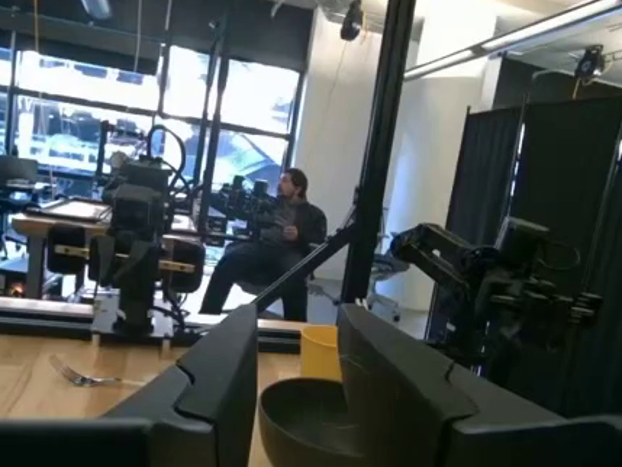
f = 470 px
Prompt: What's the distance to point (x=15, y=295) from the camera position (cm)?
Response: 229.3 centimetres

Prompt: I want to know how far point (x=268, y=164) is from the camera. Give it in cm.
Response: 433.3 centimetres

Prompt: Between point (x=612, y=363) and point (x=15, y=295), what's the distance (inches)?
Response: 111.0 inches

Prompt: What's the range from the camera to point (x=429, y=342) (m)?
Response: 0.934 metres

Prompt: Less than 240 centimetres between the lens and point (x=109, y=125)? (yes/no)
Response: no

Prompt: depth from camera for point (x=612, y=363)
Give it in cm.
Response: 208.1 centimetres

